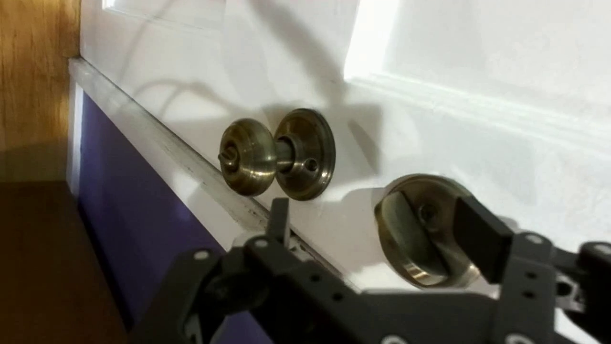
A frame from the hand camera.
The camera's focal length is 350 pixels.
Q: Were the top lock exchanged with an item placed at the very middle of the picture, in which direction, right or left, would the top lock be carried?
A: left
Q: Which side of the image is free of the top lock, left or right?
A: left
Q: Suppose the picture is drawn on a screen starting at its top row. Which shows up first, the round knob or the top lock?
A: the round knob
